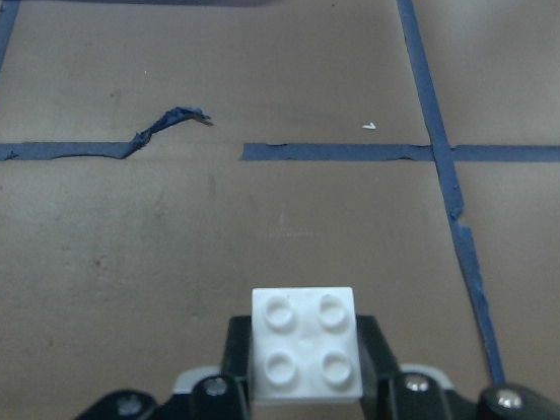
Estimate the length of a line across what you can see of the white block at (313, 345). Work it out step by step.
Actual span: about 3.1 cm
Endpoints: (253, 346), (358, 345)
Apparent span = sqrt((358 - 253)^2 + (346 - 345)^2) = 105 px
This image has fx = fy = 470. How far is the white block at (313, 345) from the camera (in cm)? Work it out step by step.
Depth = focal length * actual span / apparent span = 470 * 3.1 / 105 = 13.9 cm
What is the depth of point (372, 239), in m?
0.222
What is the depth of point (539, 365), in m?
0.200
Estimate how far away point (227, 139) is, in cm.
24.3
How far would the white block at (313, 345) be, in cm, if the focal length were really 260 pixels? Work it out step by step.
Depth = focal length * actual span / apparent span = 260 * 3.1 / 105 = 7.7 cm
